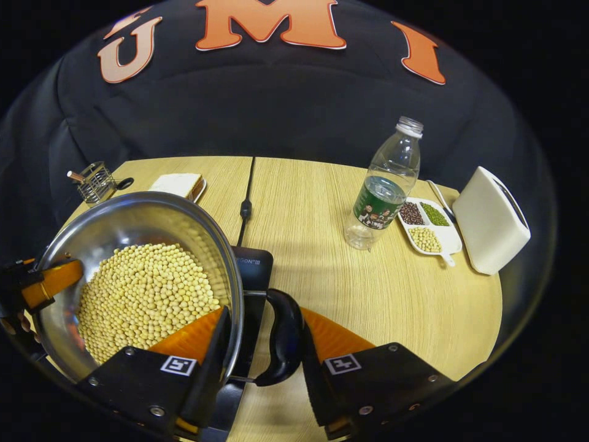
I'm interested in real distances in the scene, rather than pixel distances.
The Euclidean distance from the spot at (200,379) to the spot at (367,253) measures 30 centimeters.
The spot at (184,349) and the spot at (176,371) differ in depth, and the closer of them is the spot at (176,371).
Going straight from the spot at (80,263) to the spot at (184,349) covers 21 centimeters.
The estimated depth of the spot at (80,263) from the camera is 13 centimeters.
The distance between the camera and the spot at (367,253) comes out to 31 centimeters.
